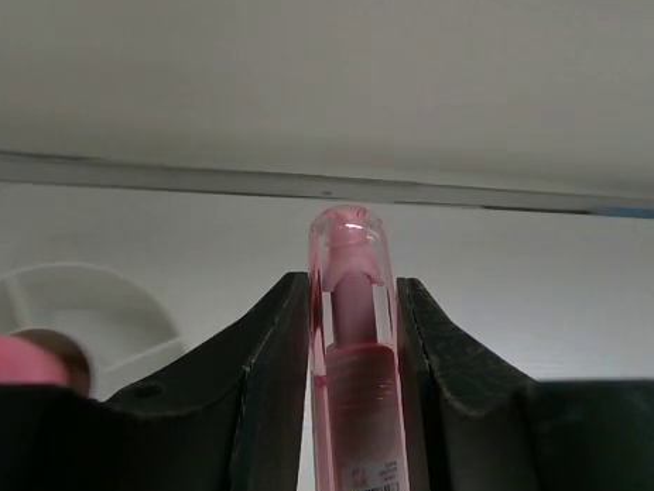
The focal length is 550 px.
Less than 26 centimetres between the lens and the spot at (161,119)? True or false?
false

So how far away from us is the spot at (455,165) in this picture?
48.9 centimetres

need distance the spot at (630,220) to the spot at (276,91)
35.5 centimetres

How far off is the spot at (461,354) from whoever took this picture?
8.8 centimetres

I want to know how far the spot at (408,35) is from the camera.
34.0 centimetres

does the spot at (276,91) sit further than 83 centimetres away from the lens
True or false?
false

